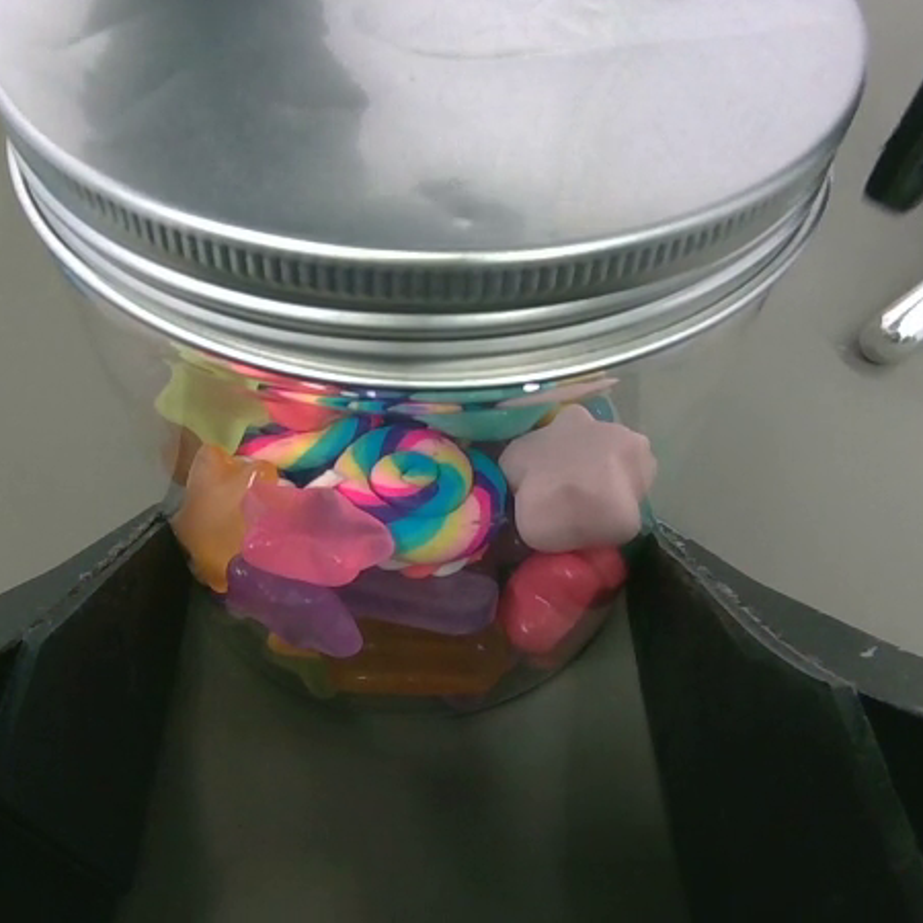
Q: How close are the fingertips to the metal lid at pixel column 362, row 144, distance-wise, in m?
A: around 0.090 meters
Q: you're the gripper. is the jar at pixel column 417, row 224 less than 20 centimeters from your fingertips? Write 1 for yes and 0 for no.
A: 1
